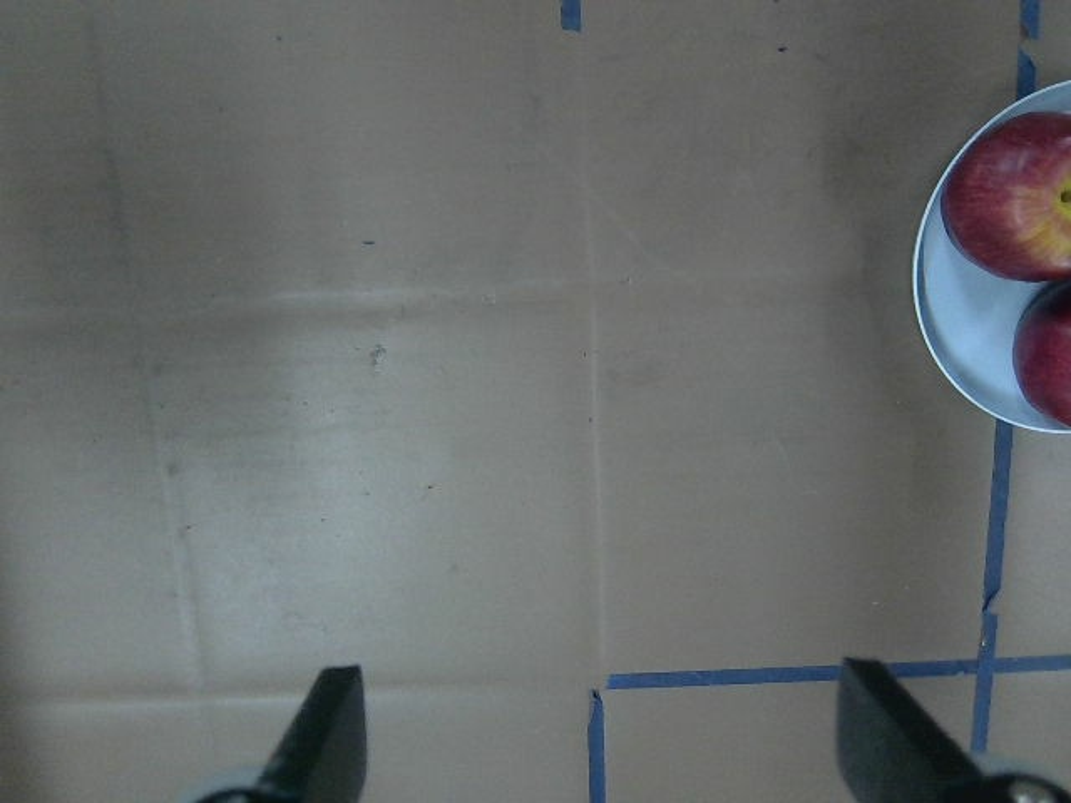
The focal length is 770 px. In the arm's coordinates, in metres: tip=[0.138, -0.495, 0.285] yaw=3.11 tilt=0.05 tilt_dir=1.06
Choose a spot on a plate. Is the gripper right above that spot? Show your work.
Plate: pixel (954, 335)
Spot straight below the gripper: (573, 435)
Error right in the picture ≈ 0.207 m
Error up in the picture ≈ 0.054 m
Picture right, in the arm's axes = (cos(yaw), sin(yaw)) = (cos(3.11), sin(3.11)) = (-1.000, 0.032)
Picture up, in the arm's axes = (-sin(yaw), cos(yaw)) = (-0.032, -1.000)
Move = error right × picture right + error up × picture up = 0.207 × (-1.000, 0.032) + 0.054 × (-0.032, -1.000) = (-0.209, -0.047) m
New position = tip + move = (0.138, -0.495) + (-0.209, -0.047) = (-0.071, -0.542) m
Length of the move = √((-0.209)² + (-0.047)²) = 0.214 m
Lined up (within 0.02 m)? 0.214 ≥ 0.02, so no
